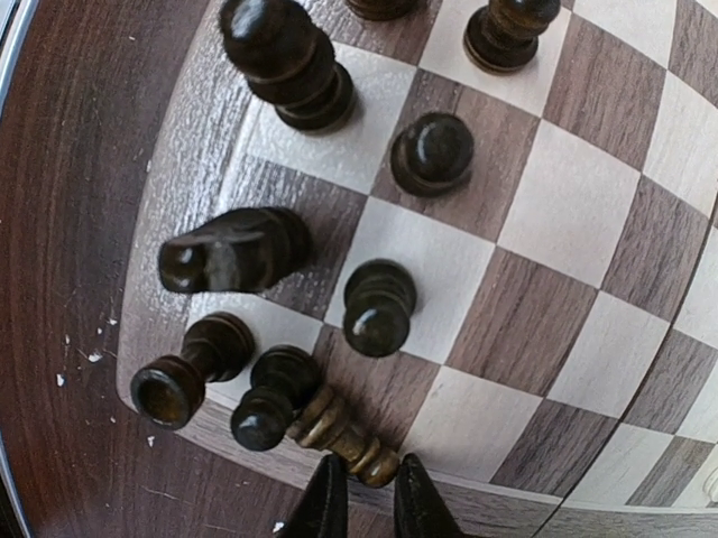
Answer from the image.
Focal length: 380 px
the spot at (487,458) z-depth: 9.1 cm
the spot at (342,279) to the spot at (506,521) straight line: 9.2 cm
closest to lens, the spot at (384,189) or the spot at (82,385): The spot at (384,189)
